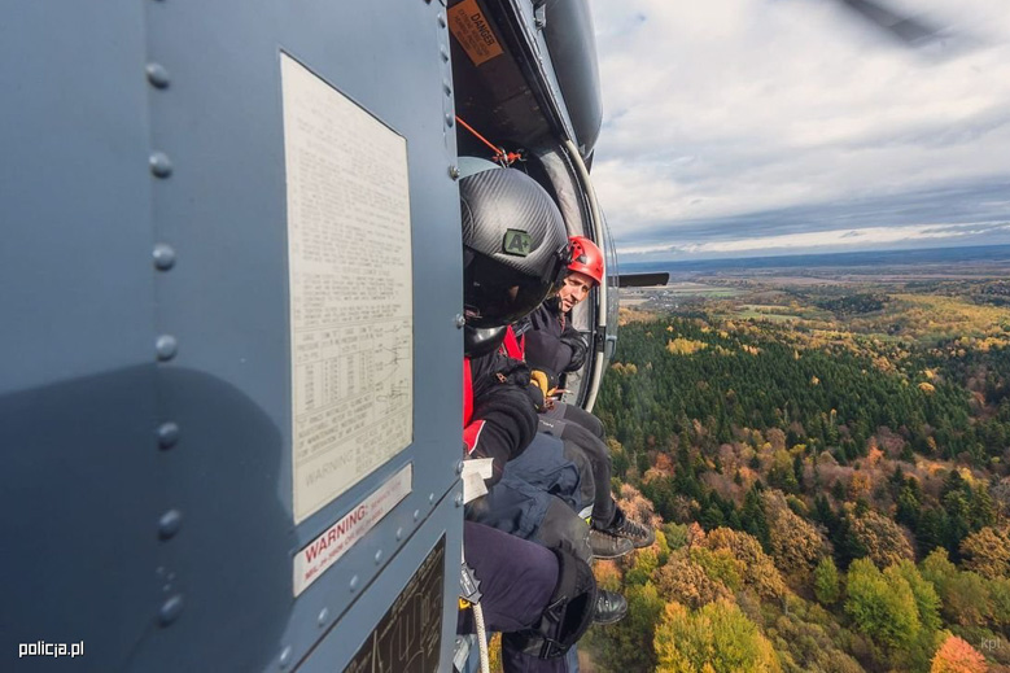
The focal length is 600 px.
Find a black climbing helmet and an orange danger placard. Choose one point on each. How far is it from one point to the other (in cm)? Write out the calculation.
Black climbing helmet: at (507, 244), depth ≈ 97.1 cm
Orange danger placard: at (473, 31), depth ≈ 104.3 cm
Difference across the image ≈ 38.5 cm
Depth difference = 104.3 - 97.1 = 7.2 cm
Total distance = √(difference across the image² + depth difference²) = √(38.5² + 7.2²) = 39.2 cm
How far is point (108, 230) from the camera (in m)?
0.354
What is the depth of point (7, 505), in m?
0.331
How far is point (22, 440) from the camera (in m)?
0.334
